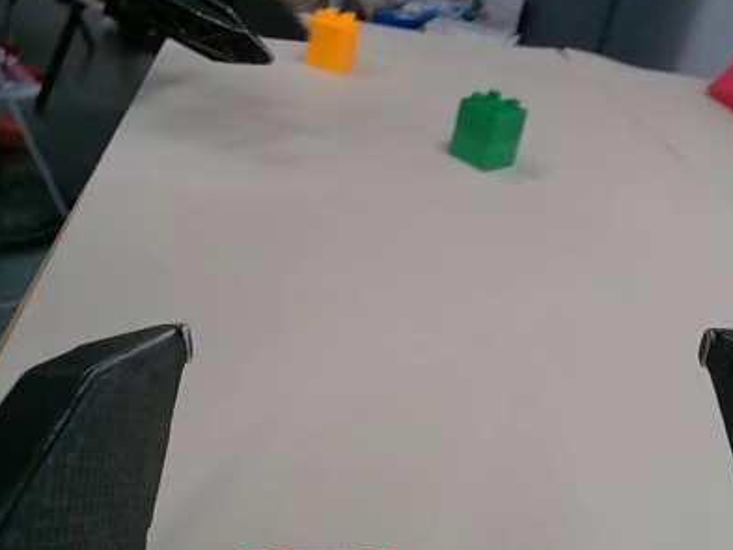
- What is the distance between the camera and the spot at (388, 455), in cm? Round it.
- 22 centimeters
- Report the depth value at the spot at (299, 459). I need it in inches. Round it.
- 9 inches
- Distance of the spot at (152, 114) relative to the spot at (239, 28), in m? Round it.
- 0.08 meters
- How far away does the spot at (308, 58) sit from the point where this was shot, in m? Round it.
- 0.59 meters
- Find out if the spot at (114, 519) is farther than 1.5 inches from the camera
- yes
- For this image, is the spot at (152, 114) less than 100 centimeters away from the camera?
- yes
